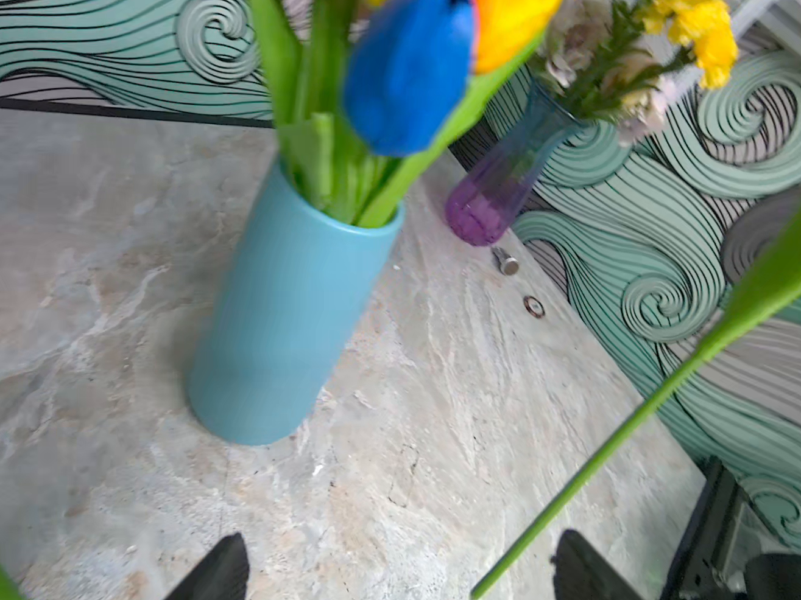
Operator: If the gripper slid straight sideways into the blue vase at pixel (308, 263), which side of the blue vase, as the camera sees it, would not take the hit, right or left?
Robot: left
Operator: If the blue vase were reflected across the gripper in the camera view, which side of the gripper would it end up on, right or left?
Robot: right
